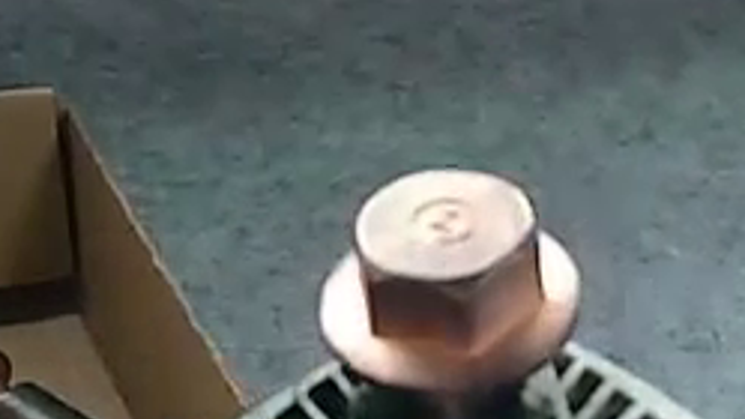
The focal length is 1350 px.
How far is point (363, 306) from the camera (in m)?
0.118
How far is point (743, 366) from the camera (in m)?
0.387
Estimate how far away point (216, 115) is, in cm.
43.8
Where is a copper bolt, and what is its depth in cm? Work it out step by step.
Position in the image: (450, 303)
Edge pixels: (448, 172), (448, 393)
Apparent span = 393 - 172 = 221 px
Physical span: about 1.9 cm
Distance from the camera = focal length * physical span / apparent span = 1350 * 1.9 / 221 = 11.6 cm
